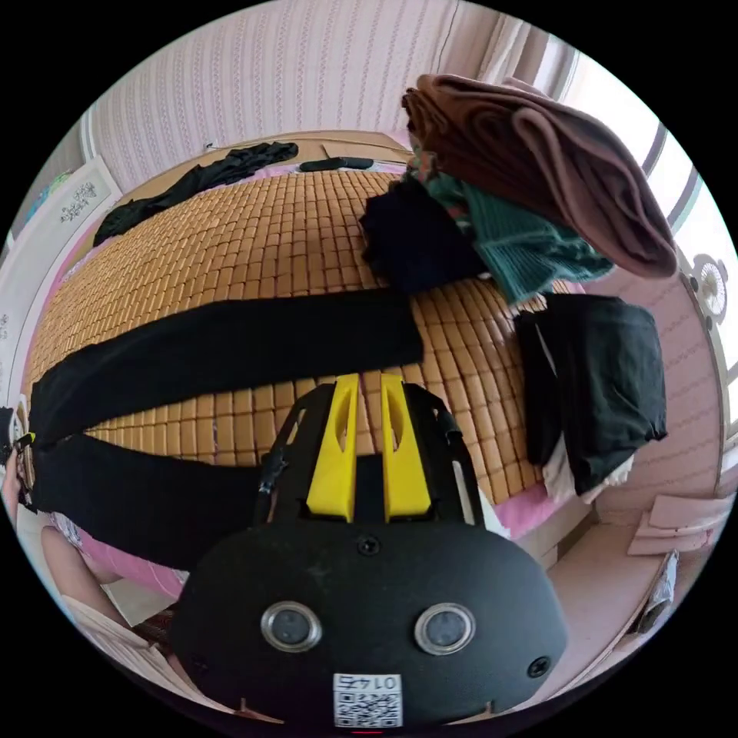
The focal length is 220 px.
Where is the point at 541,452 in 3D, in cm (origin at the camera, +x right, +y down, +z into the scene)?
(22.1, 9.7, 21.9)

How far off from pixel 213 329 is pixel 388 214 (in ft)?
0.993

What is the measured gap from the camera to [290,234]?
0.354 metres

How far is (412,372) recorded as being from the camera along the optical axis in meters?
0.272

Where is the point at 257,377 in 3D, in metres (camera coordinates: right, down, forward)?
(-0.134, 0.000, 0.237)

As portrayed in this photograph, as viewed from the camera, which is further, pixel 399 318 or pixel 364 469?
pixel 399 318

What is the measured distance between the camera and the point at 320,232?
36.3 cm

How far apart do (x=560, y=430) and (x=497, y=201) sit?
0.983ft

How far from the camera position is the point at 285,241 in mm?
344

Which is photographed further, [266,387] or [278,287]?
[278,287]

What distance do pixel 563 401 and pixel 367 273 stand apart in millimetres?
346

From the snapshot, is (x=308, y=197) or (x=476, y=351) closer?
(x=476, y=351)

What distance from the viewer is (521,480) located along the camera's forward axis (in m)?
0.235

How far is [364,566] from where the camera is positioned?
1.56 inches

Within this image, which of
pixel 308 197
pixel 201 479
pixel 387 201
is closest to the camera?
pixel 201 479

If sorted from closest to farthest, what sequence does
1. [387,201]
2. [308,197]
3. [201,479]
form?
[201,479] → [387,201] → [308,197]

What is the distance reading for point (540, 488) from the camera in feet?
0.759

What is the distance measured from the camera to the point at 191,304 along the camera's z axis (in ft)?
0.903

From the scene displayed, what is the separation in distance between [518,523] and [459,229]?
0.416 metres

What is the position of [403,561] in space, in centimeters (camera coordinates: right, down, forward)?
(0.8, 4.4, 4.0)

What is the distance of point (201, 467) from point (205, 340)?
0.532 feet

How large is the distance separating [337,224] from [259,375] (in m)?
0.346

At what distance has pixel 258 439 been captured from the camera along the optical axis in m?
0.220
